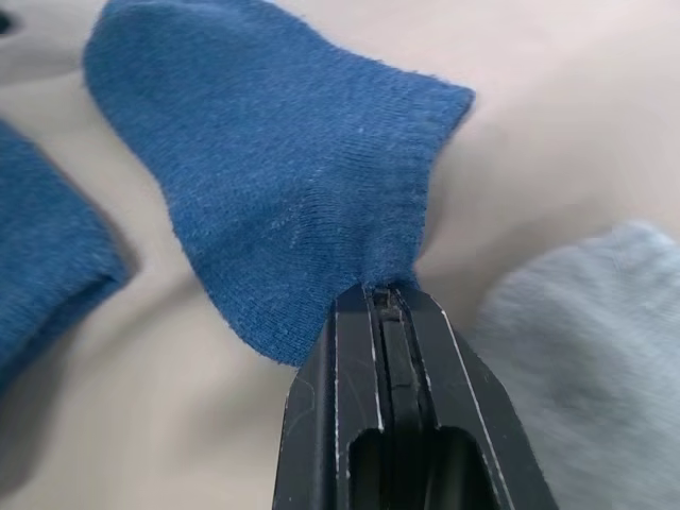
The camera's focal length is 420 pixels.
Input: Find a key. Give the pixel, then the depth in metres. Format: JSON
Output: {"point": null, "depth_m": null}
Input: Given 0.045 m, is the point at (x=432, y=325) nearer the camera than that? Format: JSON
Output: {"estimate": false}
Input: is there a pale grey sock here
Format: JSON
Output: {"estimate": true}
Input: What's the camera's distance to the blue sock seen at (x=288, y=181)? Measure in metres. No need to be exact. Format: JSON
Output: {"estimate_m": 0.11}
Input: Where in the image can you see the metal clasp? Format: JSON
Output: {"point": null}
Input: Please verify whether the lens is less than 0.27 m from the point at (x=355, y=134). Format: JSON
Output: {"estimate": true}
